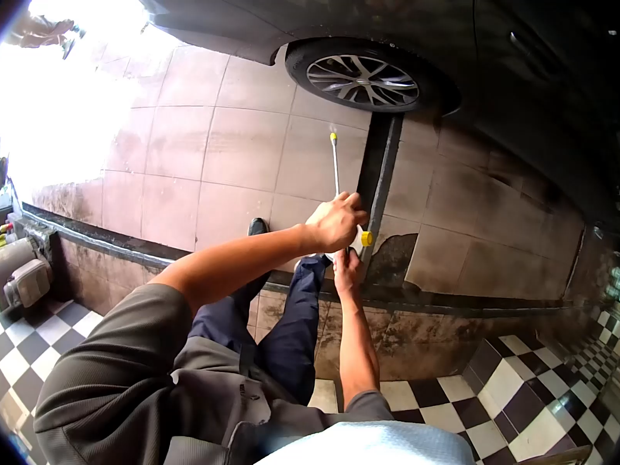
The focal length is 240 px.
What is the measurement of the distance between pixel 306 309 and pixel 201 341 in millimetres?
371

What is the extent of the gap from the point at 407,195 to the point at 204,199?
101.5cm

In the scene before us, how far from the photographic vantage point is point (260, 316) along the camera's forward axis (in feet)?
4.152

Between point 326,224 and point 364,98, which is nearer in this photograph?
point 326,224

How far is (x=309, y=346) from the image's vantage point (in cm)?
65.3

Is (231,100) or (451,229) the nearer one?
(231,100)

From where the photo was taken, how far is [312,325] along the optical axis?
725 mm

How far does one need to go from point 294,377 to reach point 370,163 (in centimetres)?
97.5

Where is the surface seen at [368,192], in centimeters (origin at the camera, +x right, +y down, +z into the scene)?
(28.5, -19.6, 113.7)

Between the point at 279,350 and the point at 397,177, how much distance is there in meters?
0.936

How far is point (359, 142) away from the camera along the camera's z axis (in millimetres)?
1064

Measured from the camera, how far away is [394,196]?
3.673 ft

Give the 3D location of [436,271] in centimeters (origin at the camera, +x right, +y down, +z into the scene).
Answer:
(72.1, 22.1, 122.0)

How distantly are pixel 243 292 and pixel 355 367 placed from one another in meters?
0.377

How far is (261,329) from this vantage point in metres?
1.295

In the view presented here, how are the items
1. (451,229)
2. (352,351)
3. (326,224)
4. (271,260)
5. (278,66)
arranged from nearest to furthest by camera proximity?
(271,260) < (326,224) < (352,351) < (278,66) < (451,229)

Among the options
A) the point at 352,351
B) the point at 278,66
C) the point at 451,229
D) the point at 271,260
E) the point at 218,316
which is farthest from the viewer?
the point at 451,229

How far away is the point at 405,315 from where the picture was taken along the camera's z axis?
1.284 metres

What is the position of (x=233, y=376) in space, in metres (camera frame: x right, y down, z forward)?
(-0.124, 0.230, 0.319)

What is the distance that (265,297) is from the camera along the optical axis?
4.033 ft

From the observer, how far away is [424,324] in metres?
1.302

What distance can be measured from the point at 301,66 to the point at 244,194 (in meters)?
0.708

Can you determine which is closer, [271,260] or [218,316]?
[271,260]
